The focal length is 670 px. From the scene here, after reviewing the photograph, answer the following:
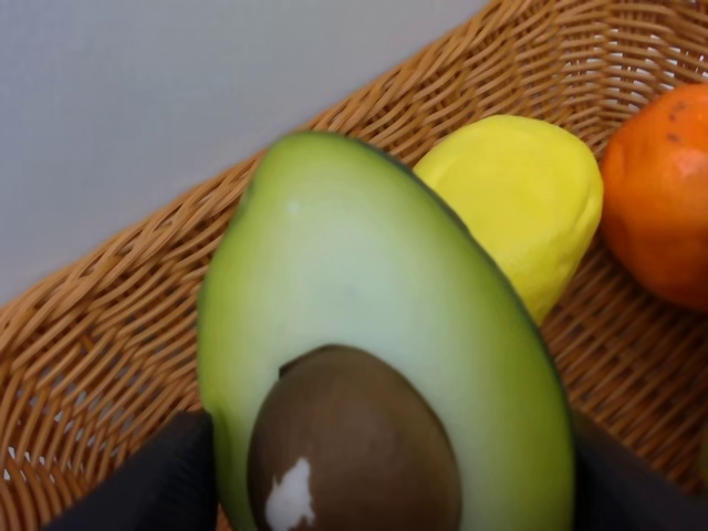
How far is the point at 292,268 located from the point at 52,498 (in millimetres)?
163

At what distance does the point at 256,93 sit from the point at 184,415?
156 millimetres

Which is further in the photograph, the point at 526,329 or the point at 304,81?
the point at 304,81

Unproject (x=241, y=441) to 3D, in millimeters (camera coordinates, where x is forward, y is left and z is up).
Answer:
(108, 19, -28)

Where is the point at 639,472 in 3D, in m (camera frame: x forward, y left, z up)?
(0.095, -0.039, -0.029)

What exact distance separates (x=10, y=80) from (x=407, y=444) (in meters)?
0.17

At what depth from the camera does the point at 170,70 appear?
220 mm

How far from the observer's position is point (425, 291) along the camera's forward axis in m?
0.10

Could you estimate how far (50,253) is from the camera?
0.24 meters

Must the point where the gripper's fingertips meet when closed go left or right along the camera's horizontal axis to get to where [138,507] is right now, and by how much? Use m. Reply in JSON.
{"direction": "left", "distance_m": 0.032}

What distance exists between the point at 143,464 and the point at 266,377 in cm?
2.1

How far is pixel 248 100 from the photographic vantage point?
0.802ft

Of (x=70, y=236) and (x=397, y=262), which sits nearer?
(x=397, y=262)

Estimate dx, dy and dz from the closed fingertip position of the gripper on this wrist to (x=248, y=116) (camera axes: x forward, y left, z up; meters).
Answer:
(0.125, 0.045, 0.087)

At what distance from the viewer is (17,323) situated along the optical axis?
220 millimetres

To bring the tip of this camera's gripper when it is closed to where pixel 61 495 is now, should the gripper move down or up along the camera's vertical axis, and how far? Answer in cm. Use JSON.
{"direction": "down", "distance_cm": 4.3}

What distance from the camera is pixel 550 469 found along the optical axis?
0.318 feet

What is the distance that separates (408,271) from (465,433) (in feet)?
0.08

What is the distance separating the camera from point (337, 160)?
108 millimetres

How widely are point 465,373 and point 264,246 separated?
0.04 meters

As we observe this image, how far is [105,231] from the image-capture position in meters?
0.24

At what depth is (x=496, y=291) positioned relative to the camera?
0.10 meters

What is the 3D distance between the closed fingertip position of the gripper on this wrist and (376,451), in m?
0.04

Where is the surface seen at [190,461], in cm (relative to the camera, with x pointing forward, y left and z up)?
(10.6, 2.7, -3.0)

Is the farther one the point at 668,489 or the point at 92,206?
the point at 92,206
